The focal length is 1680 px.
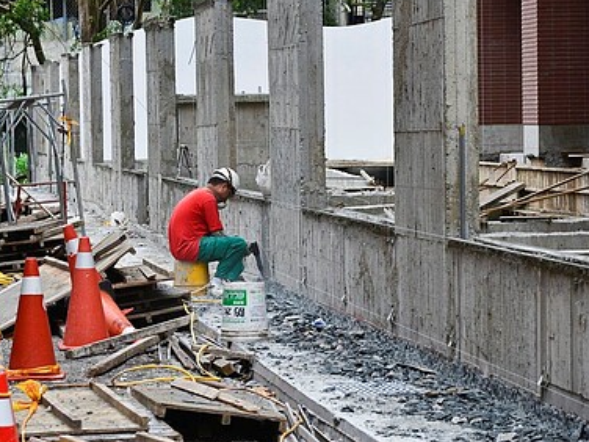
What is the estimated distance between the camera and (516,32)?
88.9 ft

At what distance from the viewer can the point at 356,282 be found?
593 inches

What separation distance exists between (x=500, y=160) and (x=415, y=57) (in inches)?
414

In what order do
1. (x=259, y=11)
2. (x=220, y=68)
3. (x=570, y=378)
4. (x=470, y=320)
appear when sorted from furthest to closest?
(x=259, y=11), (x=220, y=68), (x=470, y=320), (x=570, y=378)

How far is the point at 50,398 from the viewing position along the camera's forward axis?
10933 millimetres

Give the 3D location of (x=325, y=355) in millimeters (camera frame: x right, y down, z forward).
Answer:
(249, 1091, 13658)

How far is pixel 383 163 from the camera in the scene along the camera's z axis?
28830 mm

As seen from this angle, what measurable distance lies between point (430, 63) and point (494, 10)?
14705 millimetres

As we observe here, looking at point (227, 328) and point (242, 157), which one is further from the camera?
point (242, 157)

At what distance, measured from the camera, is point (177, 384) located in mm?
11558

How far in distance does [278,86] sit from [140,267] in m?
2.57

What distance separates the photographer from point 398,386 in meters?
11.9

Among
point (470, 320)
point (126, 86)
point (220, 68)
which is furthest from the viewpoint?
point (126, 86)

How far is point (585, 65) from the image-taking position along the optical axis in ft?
79.5

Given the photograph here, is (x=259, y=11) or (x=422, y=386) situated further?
(x=259, y=11)

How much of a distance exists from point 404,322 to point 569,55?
38.5 feet

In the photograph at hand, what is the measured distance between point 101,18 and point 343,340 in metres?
38.0

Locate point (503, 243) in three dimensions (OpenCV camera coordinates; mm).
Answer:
(1444, 157, 11531)

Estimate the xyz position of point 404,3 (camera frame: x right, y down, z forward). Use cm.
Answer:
(88, -173, 1332)

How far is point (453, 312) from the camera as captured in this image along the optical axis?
12.2 metres

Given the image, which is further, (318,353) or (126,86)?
(126,86)

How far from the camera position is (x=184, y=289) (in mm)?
18084

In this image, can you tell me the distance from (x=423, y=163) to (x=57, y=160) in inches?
572
